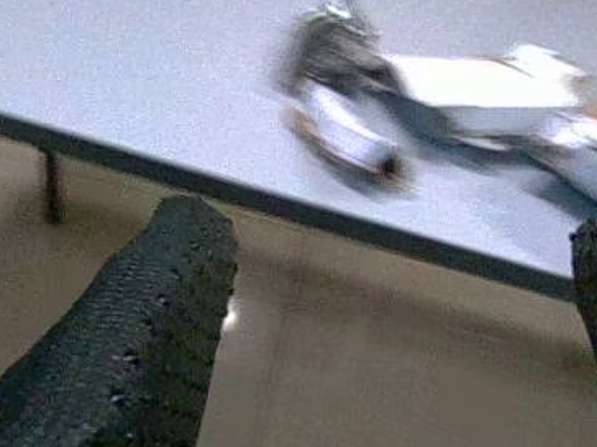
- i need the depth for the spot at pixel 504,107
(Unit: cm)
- 36.0 cm.
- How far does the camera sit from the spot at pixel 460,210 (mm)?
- 339 mm.
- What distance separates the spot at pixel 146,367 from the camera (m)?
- 0.068 m.
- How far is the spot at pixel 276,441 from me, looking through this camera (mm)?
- 953 mm.
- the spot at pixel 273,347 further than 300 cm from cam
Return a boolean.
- False
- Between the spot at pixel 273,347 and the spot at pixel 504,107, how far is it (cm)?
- 77.3 cm.
